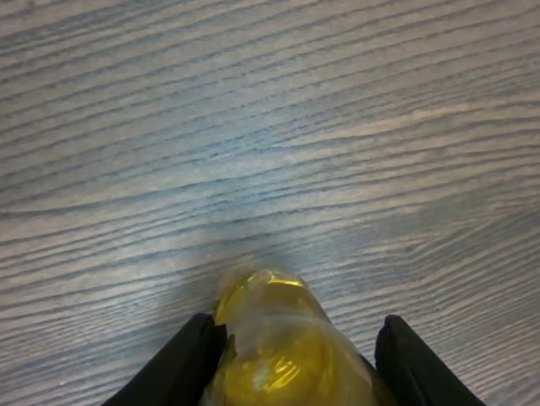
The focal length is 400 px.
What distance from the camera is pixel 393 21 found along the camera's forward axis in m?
0.23

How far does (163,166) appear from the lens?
0.688 ft

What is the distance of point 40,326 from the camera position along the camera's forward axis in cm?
19.5

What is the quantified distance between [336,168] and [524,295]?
0.13m

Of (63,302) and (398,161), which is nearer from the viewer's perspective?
(63,302)

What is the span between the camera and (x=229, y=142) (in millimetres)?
215

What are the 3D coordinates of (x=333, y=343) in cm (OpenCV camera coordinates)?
(1.4, 3.0, 8.6)

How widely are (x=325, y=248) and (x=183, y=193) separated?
0.262 feet

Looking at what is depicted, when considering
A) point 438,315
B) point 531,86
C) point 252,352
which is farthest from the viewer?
point 531,86

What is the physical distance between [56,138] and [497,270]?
250 millimetres

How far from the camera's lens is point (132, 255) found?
0.20 meters

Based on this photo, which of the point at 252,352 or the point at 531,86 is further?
the point at 531,86

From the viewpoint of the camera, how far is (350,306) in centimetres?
21.3

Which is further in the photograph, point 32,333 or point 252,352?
point 32,333

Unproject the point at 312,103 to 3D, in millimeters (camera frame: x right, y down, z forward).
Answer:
(24, -56, 223)

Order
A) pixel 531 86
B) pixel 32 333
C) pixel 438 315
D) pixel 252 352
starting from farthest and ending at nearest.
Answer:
pixel 531 86 > pixel 438 315 > pixel 32 333 > pixel 252 352

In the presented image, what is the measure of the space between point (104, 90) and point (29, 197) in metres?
0.06

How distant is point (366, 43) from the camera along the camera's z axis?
0.23m

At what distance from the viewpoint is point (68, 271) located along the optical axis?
0.653ft

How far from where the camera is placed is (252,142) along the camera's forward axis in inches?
8.53

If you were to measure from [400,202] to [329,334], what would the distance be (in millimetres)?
150

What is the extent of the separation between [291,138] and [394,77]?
0.241 ft

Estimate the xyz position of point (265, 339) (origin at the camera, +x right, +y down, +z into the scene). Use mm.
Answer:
(-1, 29, 86)
